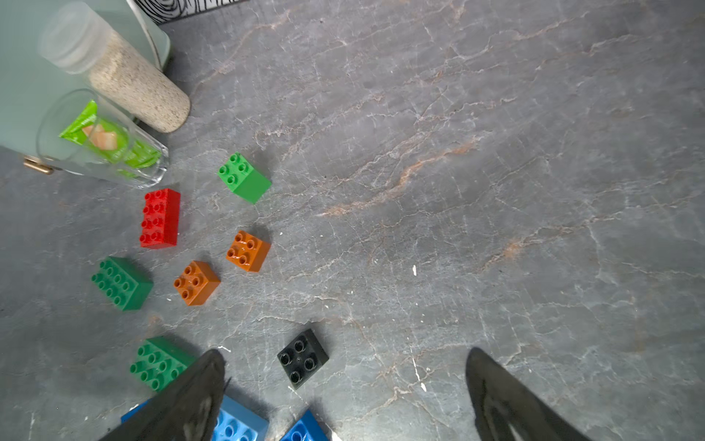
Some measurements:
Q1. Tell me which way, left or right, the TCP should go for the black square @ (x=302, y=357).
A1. Pretty sure it's left.

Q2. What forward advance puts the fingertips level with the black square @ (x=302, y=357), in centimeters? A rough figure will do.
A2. Around 8 centimeters forward.

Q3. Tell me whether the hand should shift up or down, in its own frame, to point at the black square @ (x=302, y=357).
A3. It's down.

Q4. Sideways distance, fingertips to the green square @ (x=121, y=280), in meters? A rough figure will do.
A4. About 0.25 meters to the left.

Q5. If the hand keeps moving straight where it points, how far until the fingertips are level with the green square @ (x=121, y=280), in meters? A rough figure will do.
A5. Something like 0.15 meters.

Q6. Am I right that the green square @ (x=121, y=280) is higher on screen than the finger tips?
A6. Yes.

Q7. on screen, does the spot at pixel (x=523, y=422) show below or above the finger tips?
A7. The spot at pixel (x=523, y=422) appears below the finger tips in the photo.

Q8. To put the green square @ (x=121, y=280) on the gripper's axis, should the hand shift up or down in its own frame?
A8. Move the gripper down.

